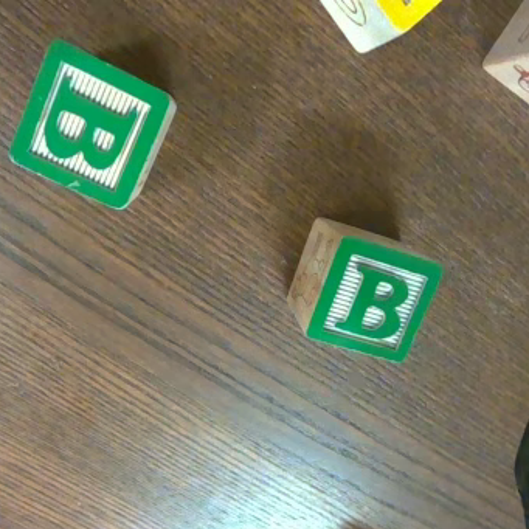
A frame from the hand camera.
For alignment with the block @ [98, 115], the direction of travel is left.
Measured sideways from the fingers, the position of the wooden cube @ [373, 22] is 35mm right.
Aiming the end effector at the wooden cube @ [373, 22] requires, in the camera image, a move up.
